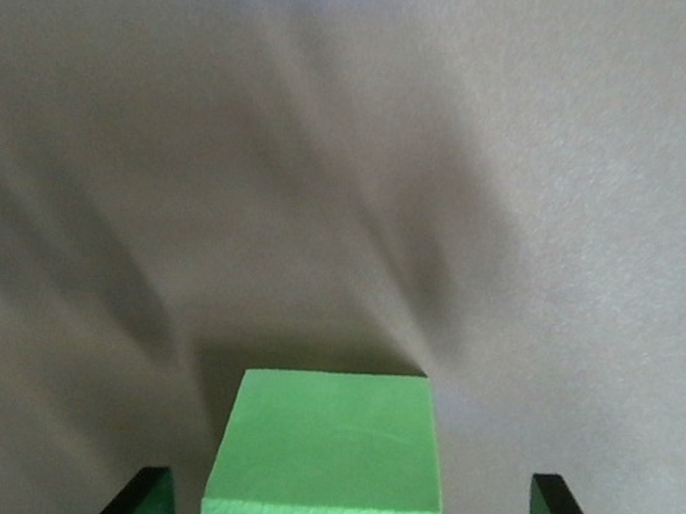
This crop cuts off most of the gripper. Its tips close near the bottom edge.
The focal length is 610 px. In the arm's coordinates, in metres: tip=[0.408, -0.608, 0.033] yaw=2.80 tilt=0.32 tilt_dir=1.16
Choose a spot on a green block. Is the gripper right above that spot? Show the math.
Green block: pixel (321, 502)
Where the gripper would land: (353, 502)
Offset right in the image ≈ -0.005 m
Offset up in the image ≈ 0.020 m
Image right, in the arm's axes = (cos(yaw), sin(yaw)) = (cos(2.80), sin(2.80)) = (-0.942, 0.335)
Image up, in the arm's axes = (-sin(yaw), cos(yaw)) = (-0.335, -0.942)
Move = offset right × image right + offset up × image up = -0.005 × (-0.942, 0.335) + 0.020 × (-0.335, -0.942) = (-0.002, -0.021) m
Target = tip + move = (0.408, -0.608) + (-0.002, -0.021) = (0.406, -0.629) m
Distance to move = √((-0.002)² + (-0.021)²) = 0.021 m
Lined up (within 0.02 m)? 0.021 ≥ 0.02, so no
